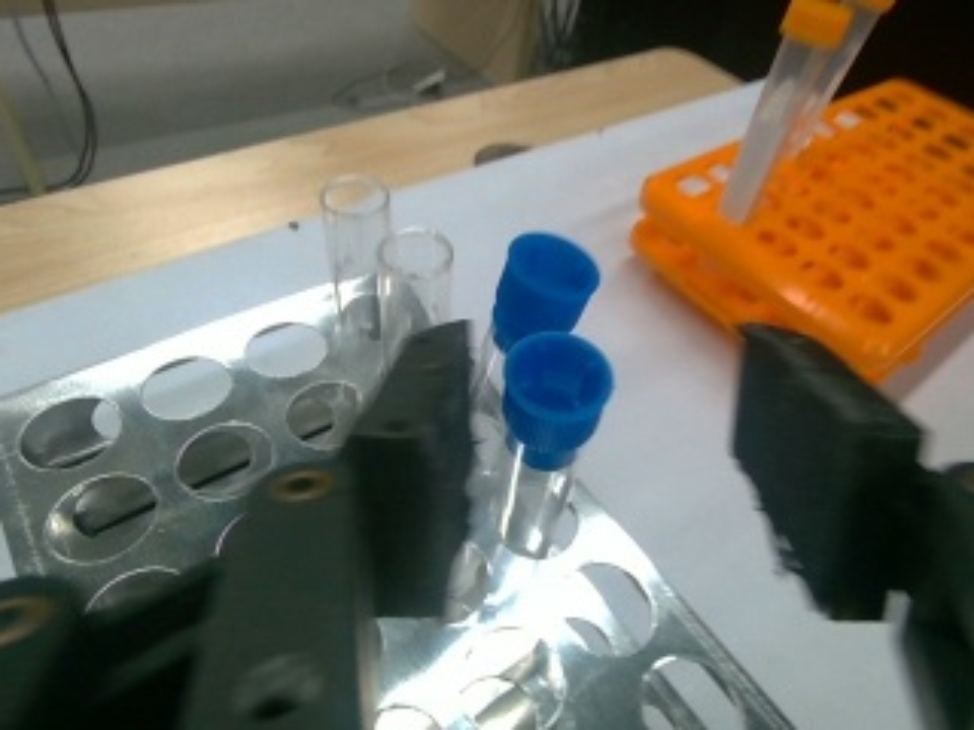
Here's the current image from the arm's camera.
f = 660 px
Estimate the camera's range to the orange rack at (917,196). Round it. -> 31 centimetres.
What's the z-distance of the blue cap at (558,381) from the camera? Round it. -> 9 centimetres.
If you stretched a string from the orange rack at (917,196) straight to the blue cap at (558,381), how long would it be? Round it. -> 29 centimetres.
